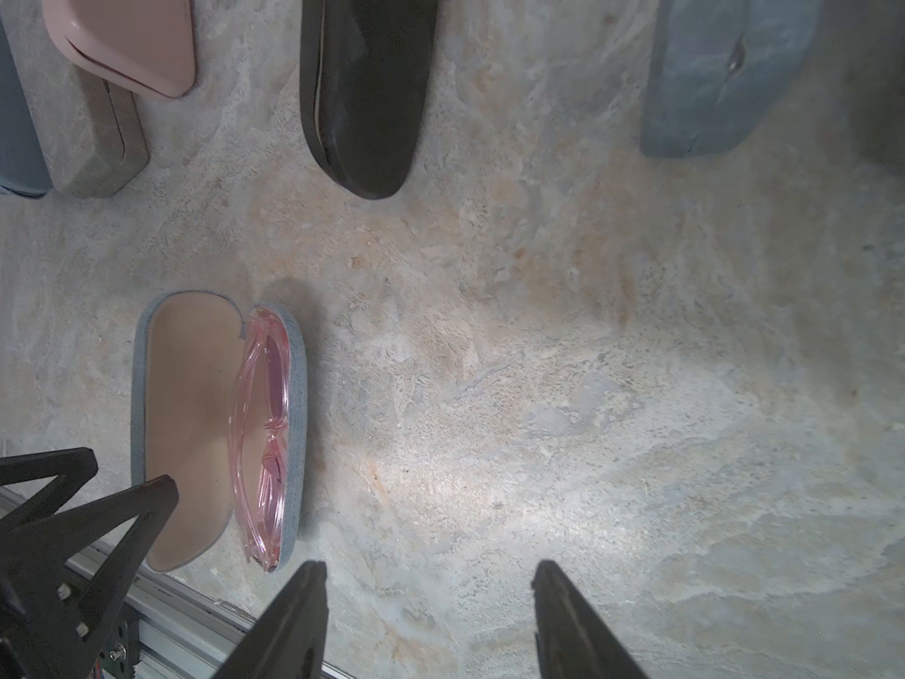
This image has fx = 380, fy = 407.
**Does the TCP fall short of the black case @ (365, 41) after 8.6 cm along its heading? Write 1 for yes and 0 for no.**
1

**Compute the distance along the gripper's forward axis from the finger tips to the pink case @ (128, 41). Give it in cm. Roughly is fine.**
Ignoring sideways offset, the pink case @ (128, 41) is ahead of the fingertips along the approach axis by 22 cm.

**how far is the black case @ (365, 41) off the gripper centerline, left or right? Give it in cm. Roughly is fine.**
With respect to the gripper tips, the lateral displacement of the black case @ (365, 41) is 3 cm to the left.

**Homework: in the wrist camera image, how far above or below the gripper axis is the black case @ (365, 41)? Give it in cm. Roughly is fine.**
Looking through the wrist camera, the vertical separation between the gripper's forward line and the black case @ (365, 41) is 13 cm up.

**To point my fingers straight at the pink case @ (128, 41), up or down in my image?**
In the gripper's camera frame, the direction toward the pink case @ (128, 41) is up.

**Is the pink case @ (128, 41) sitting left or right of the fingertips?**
To line up with the pink case @ (128, 41), the gripper must shift left.

